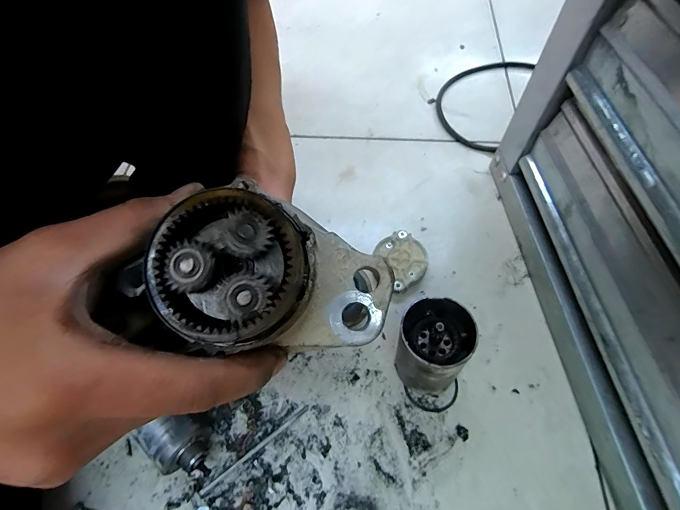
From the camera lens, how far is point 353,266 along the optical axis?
6.51 inches

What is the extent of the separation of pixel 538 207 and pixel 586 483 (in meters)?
0.281

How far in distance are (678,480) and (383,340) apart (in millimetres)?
256

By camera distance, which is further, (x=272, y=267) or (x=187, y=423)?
(x=187, y=423)

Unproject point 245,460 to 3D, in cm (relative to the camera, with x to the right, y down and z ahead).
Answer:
(-9.3, 20.1, 34.6)

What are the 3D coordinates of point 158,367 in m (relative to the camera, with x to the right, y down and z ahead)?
(-0.060, 0.037, 0.118)

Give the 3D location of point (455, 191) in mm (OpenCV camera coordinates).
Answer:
(166, -91, 505)

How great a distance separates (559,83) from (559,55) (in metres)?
0.026

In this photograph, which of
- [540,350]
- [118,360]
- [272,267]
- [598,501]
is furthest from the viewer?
[540,350]

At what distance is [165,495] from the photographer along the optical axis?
335 mm

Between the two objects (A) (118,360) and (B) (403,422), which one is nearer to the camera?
(A) (118,360)

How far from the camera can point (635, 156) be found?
0.286m

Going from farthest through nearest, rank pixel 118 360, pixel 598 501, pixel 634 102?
1. pixel 598 501
2. pixel 634 102
3. pixel 118 360

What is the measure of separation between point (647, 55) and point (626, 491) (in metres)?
0.360

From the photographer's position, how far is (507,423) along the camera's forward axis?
1.167 feet

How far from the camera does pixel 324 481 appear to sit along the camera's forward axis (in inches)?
13.21

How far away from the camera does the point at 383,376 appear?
382 mm

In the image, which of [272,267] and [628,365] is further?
[628,365]

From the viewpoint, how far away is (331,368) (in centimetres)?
38.9

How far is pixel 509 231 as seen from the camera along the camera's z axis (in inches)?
18.53

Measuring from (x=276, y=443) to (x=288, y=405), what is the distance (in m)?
0.036

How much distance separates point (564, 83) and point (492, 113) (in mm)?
225

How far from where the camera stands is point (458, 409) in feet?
1.185
